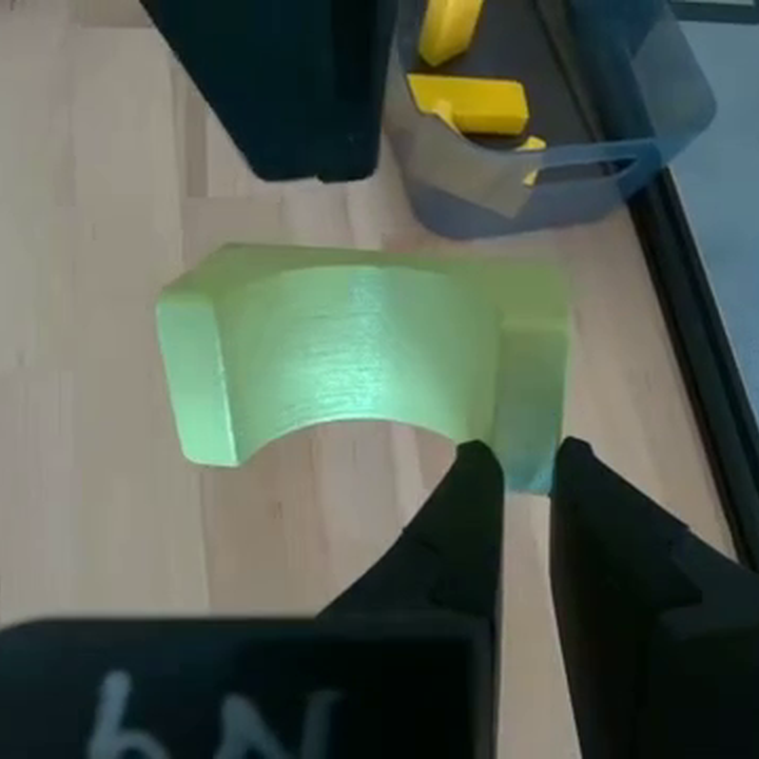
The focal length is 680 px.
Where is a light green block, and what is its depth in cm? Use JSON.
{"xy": [344, 370], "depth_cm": 12.3}
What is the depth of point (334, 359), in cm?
12.1
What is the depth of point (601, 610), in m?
0.070
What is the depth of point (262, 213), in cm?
33.6
